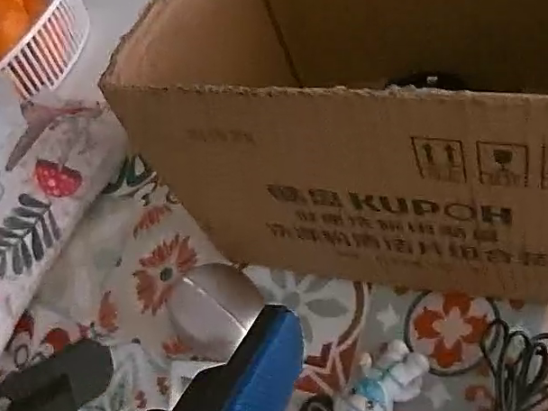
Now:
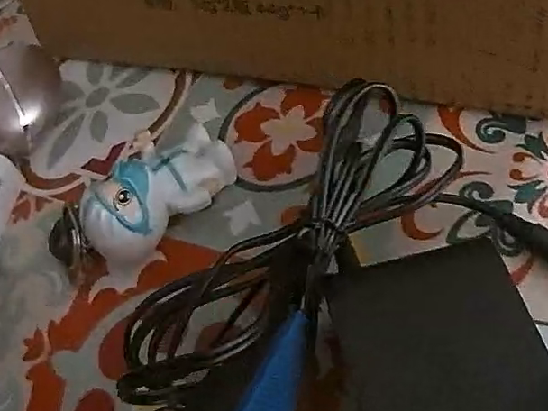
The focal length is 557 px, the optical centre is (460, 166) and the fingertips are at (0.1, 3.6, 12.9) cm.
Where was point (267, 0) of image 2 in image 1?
[436, 262]
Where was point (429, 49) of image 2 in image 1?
[547, 284]
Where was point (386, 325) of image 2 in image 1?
out of view
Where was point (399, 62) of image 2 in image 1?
[527, 287]
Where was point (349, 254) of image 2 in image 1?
out of view
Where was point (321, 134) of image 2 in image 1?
[477, 331]
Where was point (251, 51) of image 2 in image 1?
[418, 277]
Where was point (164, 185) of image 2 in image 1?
[390, 389]
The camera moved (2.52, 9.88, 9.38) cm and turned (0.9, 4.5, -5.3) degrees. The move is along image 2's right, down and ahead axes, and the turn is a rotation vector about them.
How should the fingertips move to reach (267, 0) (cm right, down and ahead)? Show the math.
In image 1: (436, 262)
Lens distortion: large, but it has little effect on this depth
Without the rotation = (436, 262) rotated by (-0.9, -4.5, 5.3) degrees = (383, 267)
Disparity in y = 267 - 0 = 267 px
Pixels from centre = 267 - 166 = 101 px
Depth = (focal length * move down - pixels from centre * move ahead) / disparity = (557 * 9.88 - 101 * 9.38) / 267 = (5503.16 - 947.38) / 267 = 4555.78 / 267 = 17.1 cm
Right of the camera ~ -6.4 cm
Down from the camera ~ -5.5 cm
From the fingertips = (right, down, depth) - fingertips = (-6.4, -5.5, 17.1) - (0.1, 3.6, 12.9) = (-6.5, -9.1, 4.2) cm
Between the fingers? no
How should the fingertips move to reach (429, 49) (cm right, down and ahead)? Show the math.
In image 1: (547, 284)
Lens distortion: small
Without the rotation = (547, 284) rotated by (-0.9, -4.5, 5.3) degrees = (491, 298)
Disparity in y = 298 - 49 = 249 px
Pixels from centre = 298 - 166 = 132 px
Depth = (focal length * move down - pixels from centre * move ahead) / disparity = (557 * 9.88 - 132 * 9.38) / 249 = (5503.16 - 1238.16) / 249 = 4265 / 249 = 17.1 cm
Right of the camera = (x - centre x) * depth / focal length = (429 - 460) * 17.1 / 557 = -1.0 cm
Down from the camera = (y - centre y) * depth / focal length = (49 - 166) * 17.1 / 557 = -3.6 cm
From the fingertips = (right, down, depth) - fingertips = (-1.0, -3.6, 17.1) - (0.1, 3.6, 12.9) = (-1.1, -7.2, 4.2) cm
Between the fingers? no
